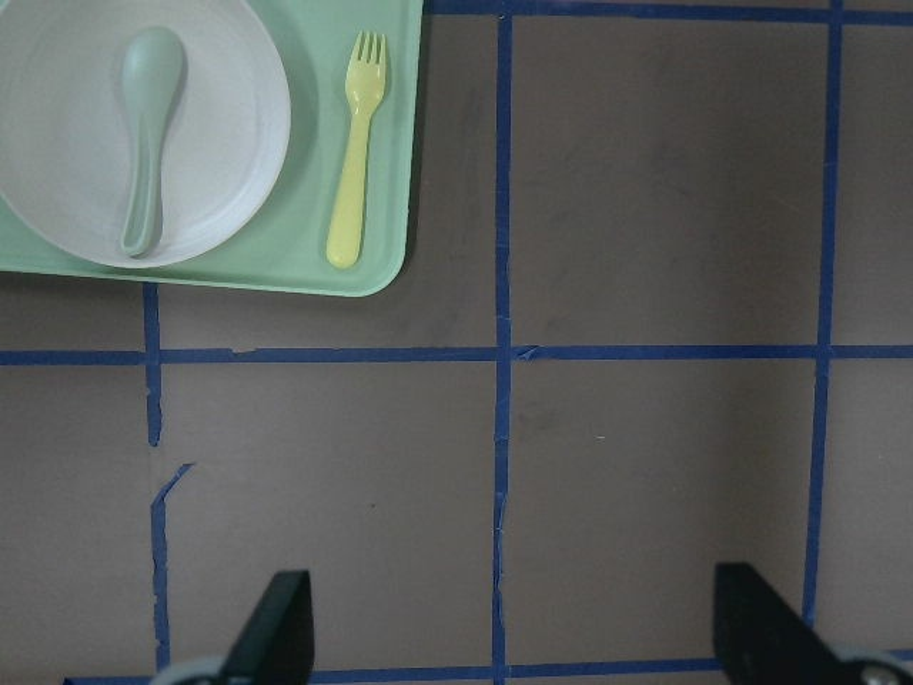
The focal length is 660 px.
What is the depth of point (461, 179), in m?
0.465
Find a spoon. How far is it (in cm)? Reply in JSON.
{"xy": [153, 60], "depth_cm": 43.6}
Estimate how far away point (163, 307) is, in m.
0.459
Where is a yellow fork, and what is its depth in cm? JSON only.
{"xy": [365, 79], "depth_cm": 44.6}
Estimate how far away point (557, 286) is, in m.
0.477
